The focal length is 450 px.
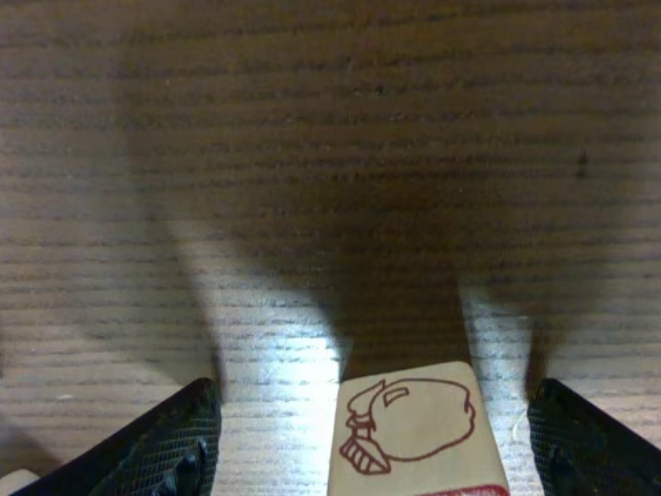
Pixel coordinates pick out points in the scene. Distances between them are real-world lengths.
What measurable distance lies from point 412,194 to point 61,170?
6.1cm

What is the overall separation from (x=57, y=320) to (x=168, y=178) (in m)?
0.04

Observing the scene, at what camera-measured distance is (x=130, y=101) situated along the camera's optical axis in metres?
0.08

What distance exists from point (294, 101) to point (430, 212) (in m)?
0.03

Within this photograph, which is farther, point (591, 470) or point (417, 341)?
point (417, 341)

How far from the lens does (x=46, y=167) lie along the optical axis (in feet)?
0.27

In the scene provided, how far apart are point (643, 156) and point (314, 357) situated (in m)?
0.07

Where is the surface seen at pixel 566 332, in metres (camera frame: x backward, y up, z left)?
(-0.086, -0.017, -0.048)

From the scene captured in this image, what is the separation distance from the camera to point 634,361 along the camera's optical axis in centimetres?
8.7

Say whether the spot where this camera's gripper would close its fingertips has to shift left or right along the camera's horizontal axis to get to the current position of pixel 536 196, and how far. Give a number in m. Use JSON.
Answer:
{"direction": "right", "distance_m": 0.028}

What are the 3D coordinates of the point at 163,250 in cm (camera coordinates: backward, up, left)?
(-8.7, 0.0, 3.1)

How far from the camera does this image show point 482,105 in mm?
71

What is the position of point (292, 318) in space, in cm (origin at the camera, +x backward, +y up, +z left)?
(-9.0, -1.4, 0.7)

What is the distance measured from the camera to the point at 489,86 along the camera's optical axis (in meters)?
0.07

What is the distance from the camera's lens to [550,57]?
6.7 centimetres

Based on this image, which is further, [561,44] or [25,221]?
[25,221]

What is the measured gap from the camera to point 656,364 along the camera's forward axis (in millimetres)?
87

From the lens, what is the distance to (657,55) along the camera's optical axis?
0.214ft

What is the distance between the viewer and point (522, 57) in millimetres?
68

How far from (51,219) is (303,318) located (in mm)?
49

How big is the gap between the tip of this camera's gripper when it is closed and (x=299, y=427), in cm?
1.8

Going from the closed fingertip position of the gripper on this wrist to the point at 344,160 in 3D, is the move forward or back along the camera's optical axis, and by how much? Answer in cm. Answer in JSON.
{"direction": "back", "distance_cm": 1.8}

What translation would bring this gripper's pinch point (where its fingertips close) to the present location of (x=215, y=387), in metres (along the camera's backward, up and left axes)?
(-0.004, 0.004, 0.033)

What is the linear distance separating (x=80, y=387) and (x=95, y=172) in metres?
0.05
